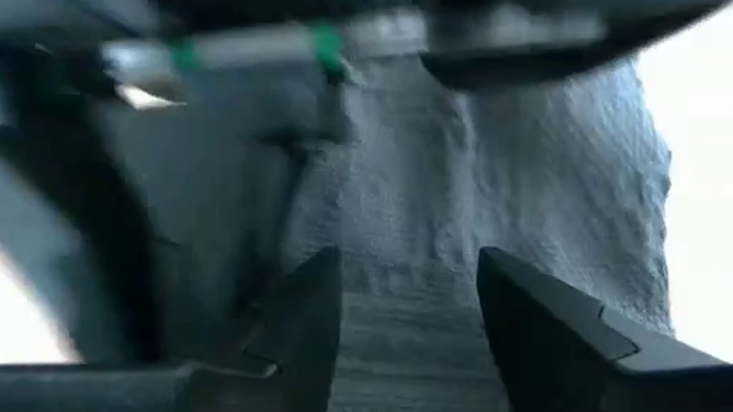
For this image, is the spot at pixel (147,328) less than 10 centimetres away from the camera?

yes

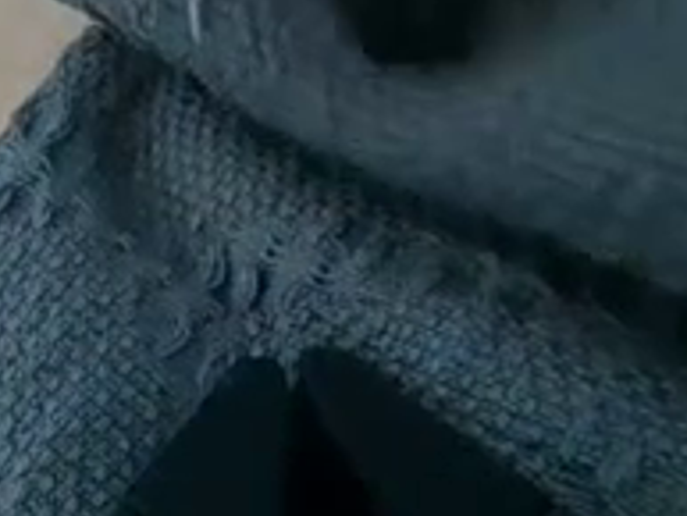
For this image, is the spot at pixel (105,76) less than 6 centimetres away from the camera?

no

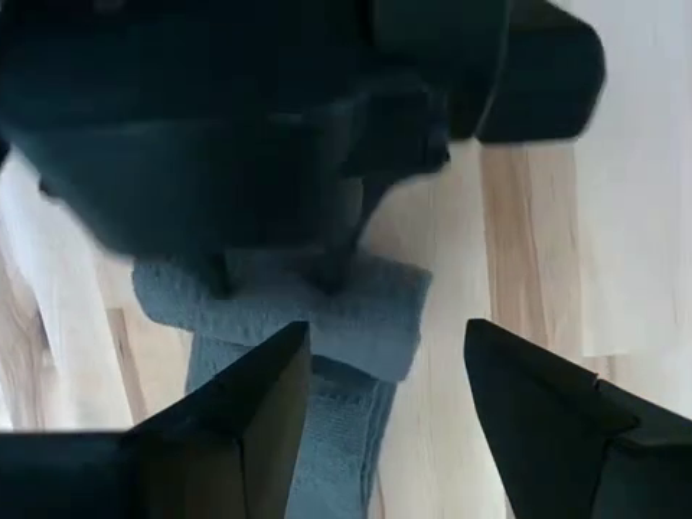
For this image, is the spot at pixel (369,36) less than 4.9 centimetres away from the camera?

no

